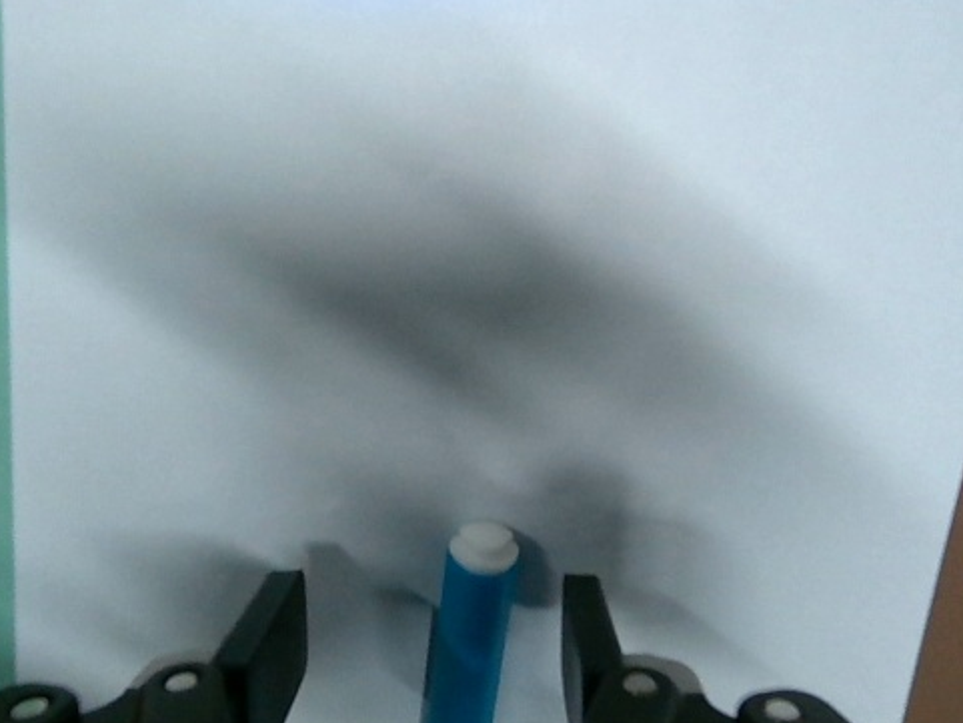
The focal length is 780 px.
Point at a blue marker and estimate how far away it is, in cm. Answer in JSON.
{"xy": [477, 591], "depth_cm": 16.2}
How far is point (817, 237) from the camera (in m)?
0.161
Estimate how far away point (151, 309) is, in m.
0.165
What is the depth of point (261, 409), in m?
0.169
